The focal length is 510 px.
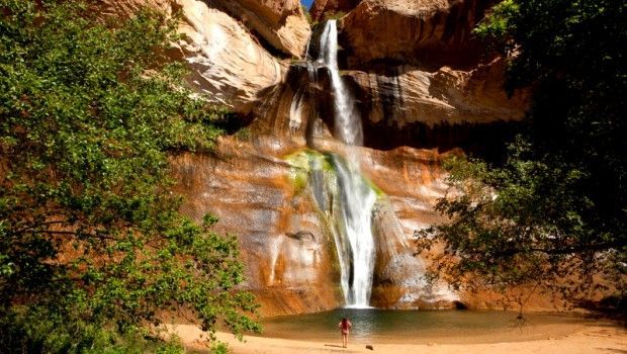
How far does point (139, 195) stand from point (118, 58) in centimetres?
315

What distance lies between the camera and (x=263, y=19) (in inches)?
1193

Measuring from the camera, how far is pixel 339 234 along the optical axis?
2559 cm

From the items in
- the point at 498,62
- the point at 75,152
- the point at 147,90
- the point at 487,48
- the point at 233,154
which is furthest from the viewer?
the point at 498,62

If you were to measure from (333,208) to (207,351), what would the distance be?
14800mm

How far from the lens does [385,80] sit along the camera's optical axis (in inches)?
1346

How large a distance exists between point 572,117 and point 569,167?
0.96 m

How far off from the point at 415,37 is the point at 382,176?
9475 mm

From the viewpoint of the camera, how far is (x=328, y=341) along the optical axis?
15.9 meters

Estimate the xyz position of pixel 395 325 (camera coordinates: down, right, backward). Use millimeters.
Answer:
(5627, 3131, -19500)

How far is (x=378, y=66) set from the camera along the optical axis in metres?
34.5

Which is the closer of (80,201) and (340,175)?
(80,201)

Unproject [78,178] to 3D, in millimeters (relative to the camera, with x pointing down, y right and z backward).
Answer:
(20, -3134, -6844)

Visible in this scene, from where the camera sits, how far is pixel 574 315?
23.9 metres

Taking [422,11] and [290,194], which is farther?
[422,11]

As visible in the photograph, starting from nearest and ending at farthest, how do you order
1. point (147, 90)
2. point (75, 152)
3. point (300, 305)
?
point (75, 152) → point (147, 90) → point (300, 305)

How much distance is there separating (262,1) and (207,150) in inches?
378

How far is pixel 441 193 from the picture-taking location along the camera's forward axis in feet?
107

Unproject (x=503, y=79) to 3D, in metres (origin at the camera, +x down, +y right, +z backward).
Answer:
(-6.19, 12.03, -32.56)

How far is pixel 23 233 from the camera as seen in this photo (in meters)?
7.06

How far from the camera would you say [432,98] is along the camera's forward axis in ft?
114

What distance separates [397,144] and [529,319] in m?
15.5

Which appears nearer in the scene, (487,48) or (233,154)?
(487,48)
